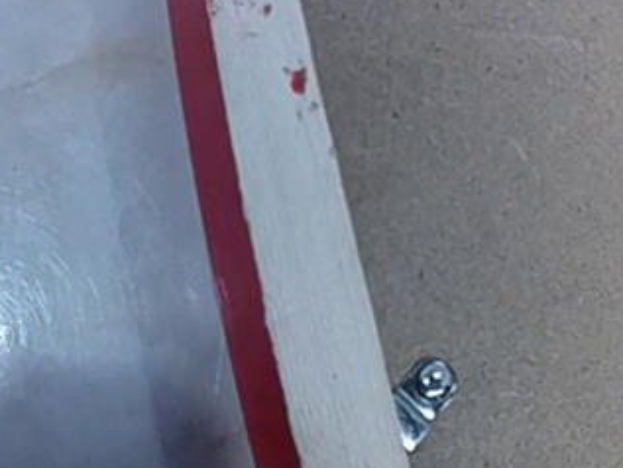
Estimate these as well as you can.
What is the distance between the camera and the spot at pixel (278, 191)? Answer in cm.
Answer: 9.9
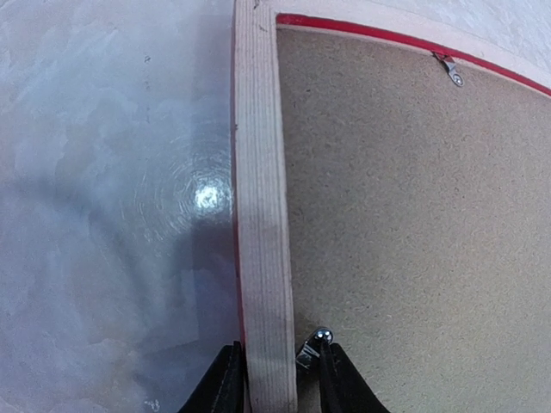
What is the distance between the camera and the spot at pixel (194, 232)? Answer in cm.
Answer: 10.2
